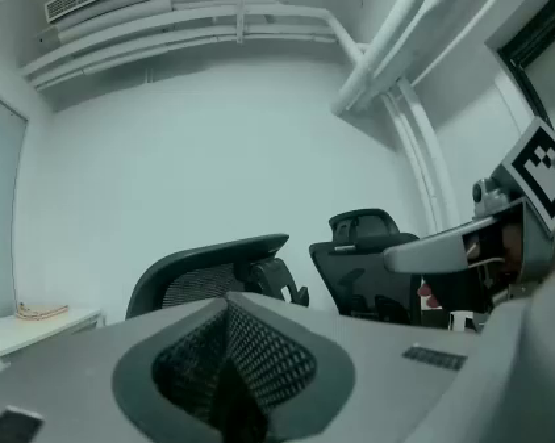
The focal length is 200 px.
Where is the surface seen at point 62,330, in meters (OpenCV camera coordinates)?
(-1.058, 0.636, 0.594)

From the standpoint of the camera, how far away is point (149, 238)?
1.141m

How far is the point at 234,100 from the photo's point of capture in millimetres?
1428

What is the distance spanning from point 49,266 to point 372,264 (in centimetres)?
208.3

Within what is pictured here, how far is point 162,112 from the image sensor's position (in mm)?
1266

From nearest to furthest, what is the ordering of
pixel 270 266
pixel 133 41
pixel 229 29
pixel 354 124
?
pixel 270 266
pixel 133 41
pixel 229 29
pixel 354 124

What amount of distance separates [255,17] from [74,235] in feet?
7.770

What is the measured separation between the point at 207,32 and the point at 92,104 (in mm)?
1246

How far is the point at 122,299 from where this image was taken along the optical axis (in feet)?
3.425

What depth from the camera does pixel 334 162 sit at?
1.550 m

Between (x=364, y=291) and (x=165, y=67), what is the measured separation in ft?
7.472

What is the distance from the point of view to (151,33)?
0.958 metres

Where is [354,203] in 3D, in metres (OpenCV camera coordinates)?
(0.593, -0.133, 1.540)

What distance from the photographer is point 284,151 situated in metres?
1.459

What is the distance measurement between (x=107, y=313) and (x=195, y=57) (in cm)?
234.9

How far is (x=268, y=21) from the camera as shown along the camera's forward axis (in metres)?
1.290

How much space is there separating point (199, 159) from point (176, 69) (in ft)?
3.357

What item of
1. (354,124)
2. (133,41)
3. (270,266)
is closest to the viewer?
(270,266)

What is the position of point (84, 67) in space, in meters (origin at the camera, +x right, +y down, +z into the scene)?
(-1.523, -1.284, 0.838)

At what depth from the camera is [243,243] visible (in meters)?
0.246

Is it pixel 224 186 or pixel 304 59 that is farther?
pixel 304 59

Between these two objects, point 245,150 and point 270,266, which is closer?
point 270,266

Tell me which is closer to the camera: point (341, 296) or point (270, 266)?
point (270, 266)
